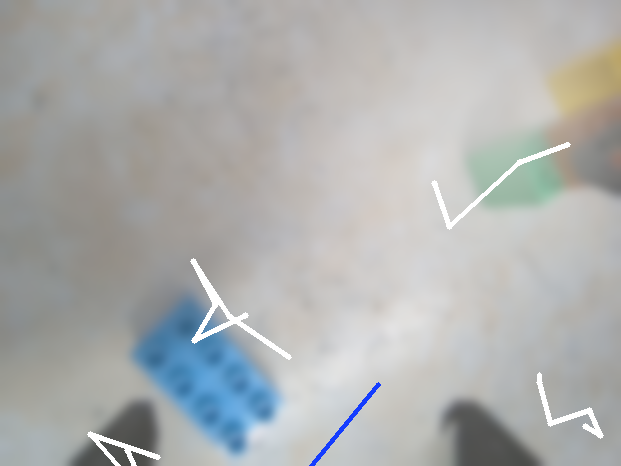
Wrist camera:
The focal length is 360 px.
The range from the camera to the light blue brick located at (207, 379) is 15.3 cm.
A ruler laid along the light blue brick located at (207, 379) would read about 6.2 cm.
